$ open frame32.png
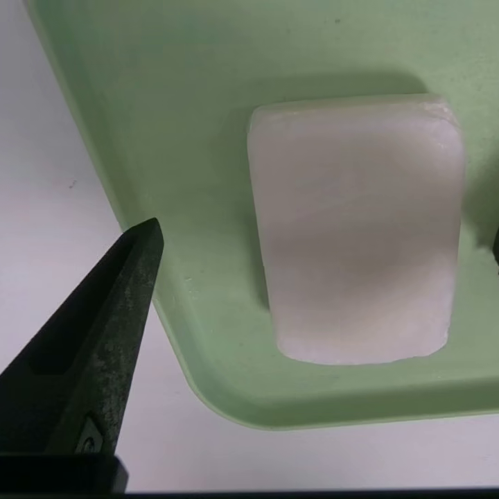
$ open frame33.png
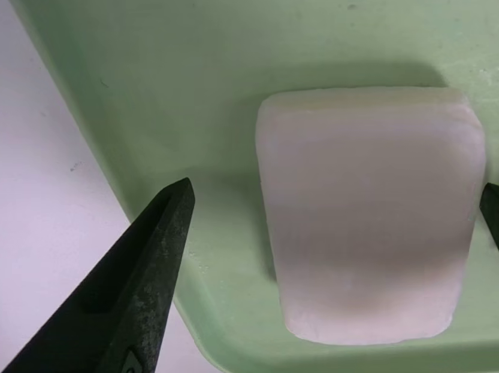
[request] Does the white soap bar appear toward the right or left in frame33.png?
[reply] right
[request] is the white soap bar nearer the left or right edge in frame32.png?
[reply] right
